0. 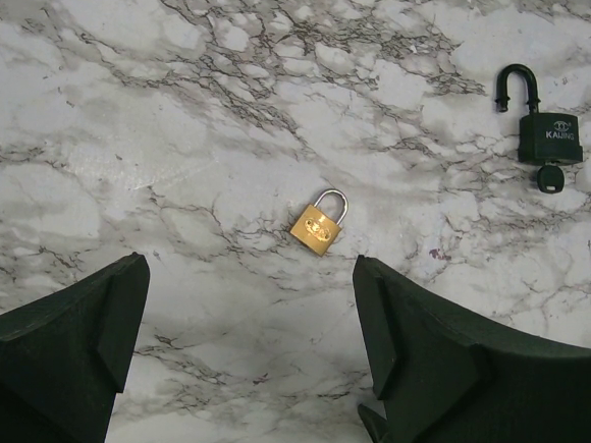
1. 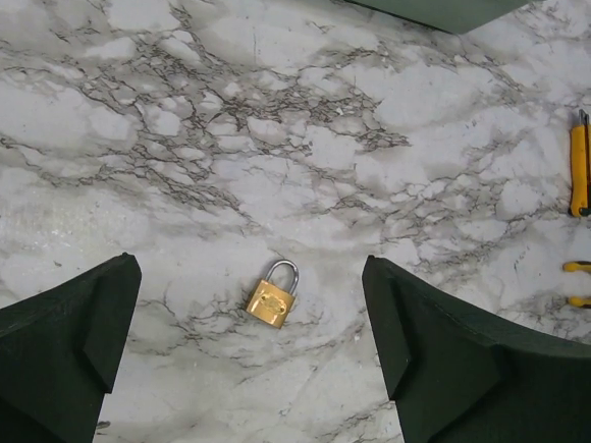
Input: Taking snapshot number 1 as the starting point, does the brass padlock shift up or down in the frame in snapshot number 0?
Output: Up.
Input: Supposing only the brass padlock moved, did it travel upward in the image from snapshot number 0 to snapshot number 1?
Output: No.
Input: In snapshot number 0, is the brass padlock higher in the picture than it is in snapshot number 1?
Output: Yes.
